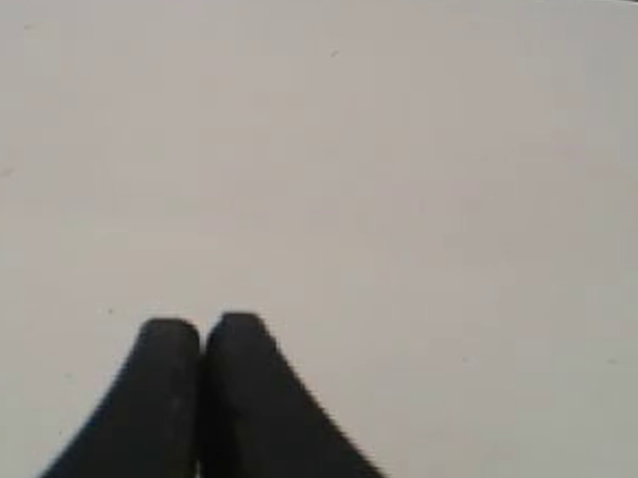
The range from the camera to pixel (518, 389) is 15.8 in.
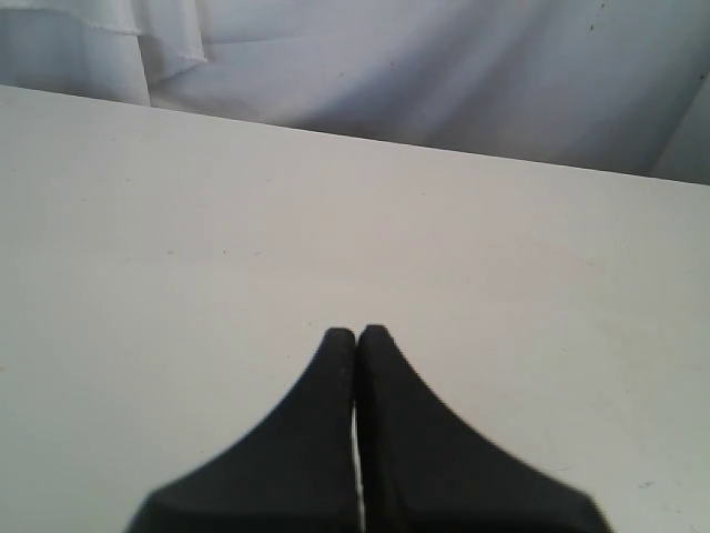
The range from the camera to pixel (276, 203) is 20.8 in.
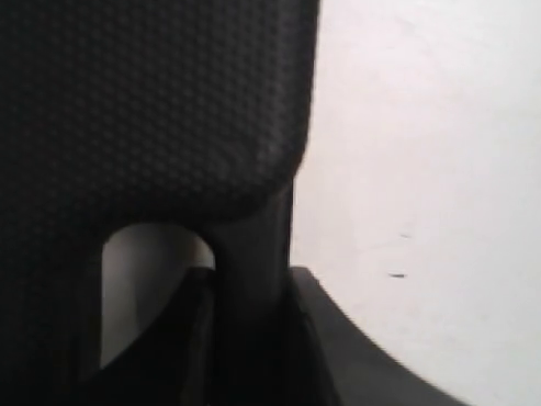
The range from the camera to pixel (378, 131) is 5.6 in.
